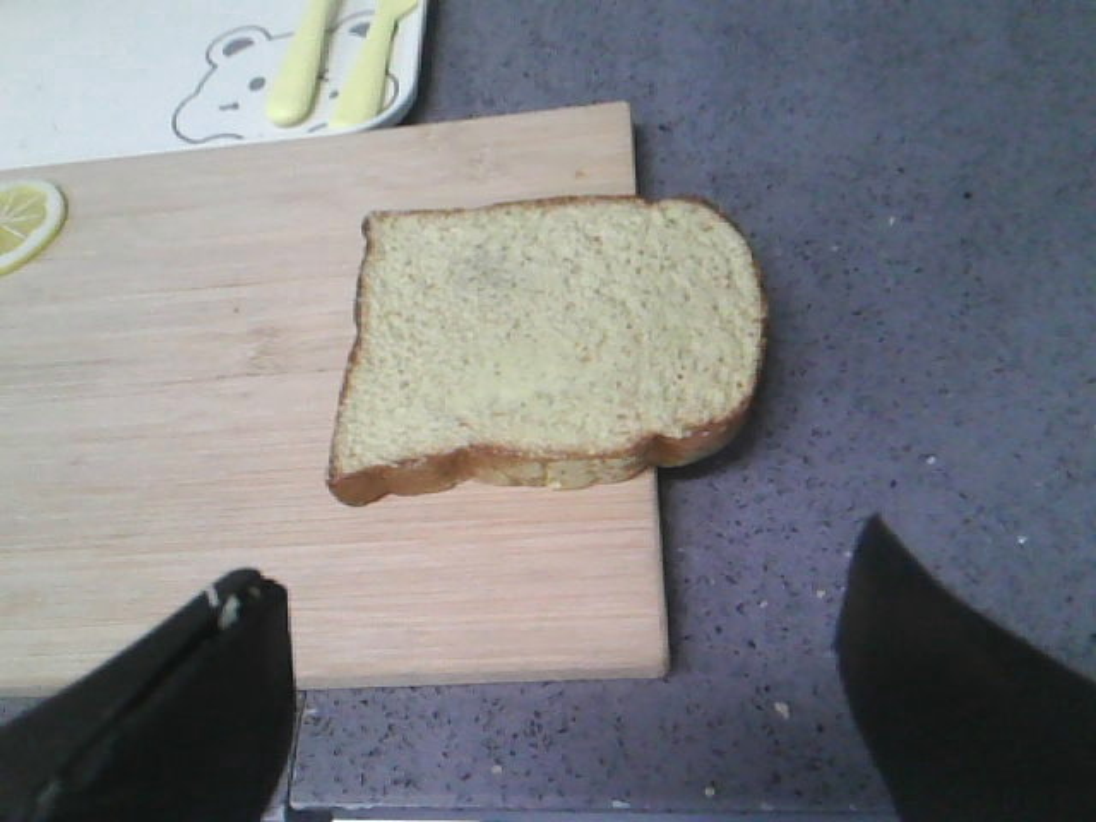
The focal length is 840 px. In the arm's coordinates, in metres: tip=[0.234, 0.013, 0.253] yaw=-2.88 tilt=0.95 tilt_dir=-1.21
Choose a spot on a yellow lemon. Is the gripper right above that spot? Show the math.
Yellow lemon: at (31, 204)
Going straight down, the gripper lands at: (642, 788)
Gap right in the image ≈ -0.248 m
Gap up in the image ≈ 0.241 m
Image right, in the arm's axes = (cos(yaw), sin(yaw)) = (cos(-2.88), sin(-2.88)) = (-0.966, -0.259)
Image up, in the arm's axes = (-sin(yaw), cos(yaw)) = (0.259, -0.966)
Move = gap right · image right + gap up · image up = -0.248 · (-0.966, -0.259) + 0.241 · (0.259, -0.966) = (0.302, -0.169) m
New position = tip + move = (0.234, 0.013) + (0.302, -0.169) = (0.536, -0.156) m
Length of the move = √(0.302² + (-0.169)²) = 0.346 m
Lined up (within 0.02 m)? 0.346 ≥ 0.02, so no
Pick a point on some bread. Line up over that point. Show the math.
Bread: at (560, 343)
Going straight down, the gripper lands at: (642, 788)
Gap right in the image ≈ -0.014 m
Gap up in the image ≈ 0.129 m
Image right, in the arm's axes = (cos(yaw), sin(yaw)) = (cos(-2.88), sin(-2.88)) = (-0.966, -0.259)
Image up, in the arm's axes = (-sin(yaw), cos(yaw)) = (0.259, -0.966)
Move = gap right · image right + gap up · image up = -0.014 · (-0.966, -0.259) + 0.129 · (0.259, -0.966) = (0.047, -0.121) m
New position = tip + move = (0.234, 0.013) + (0.047, -0.121) = (0.281, -0.108) m
Length of the move = √(0.047² + (-0.121)²) = 0.130 m
Already lined up (within 0.02 m)? 0.130 ≥ 0.02, so no
